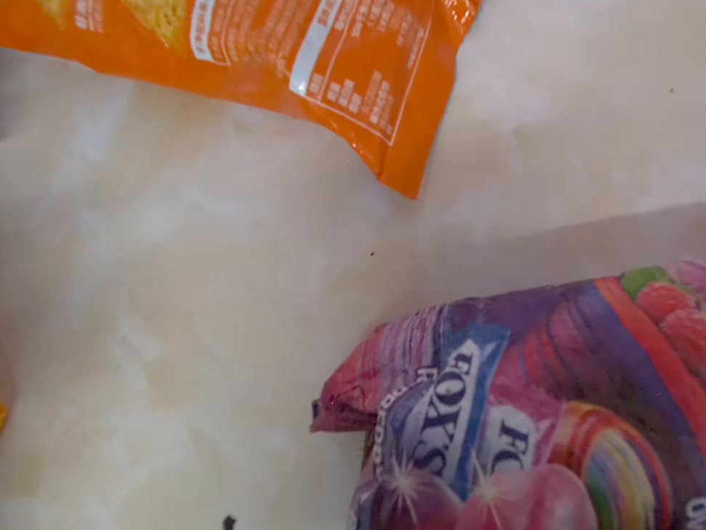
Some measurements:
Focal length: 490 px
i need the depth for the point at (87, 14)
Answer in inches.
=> 5.5 inches
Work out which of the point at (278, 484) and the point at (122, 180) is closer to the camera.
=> the point at (278, 484)
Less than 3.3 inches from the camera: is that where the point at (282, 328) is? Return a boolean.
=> false
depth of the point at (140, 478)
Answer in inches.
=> 5.7 inches
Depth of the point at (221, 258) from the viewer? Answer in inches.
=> 5.8 inches
